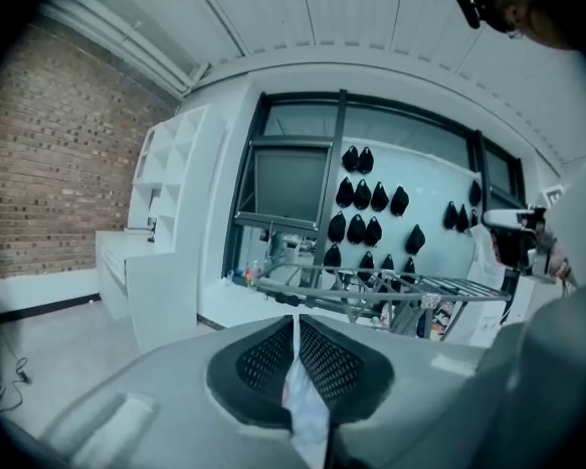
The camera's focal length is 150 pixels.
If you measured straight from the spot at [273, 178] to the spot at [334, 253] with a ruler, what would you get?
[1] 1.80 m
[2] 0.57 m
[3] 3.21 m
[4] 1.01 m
4
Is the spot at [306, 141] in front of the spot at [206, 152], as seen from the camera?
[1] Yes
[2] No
2
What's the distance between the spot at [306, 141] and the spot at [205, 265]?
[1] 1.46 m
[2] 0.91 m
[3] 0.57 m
1
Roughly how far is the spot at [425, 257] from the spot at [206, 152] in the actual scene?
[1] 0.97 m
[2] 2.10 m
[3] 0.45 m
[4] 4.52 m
2
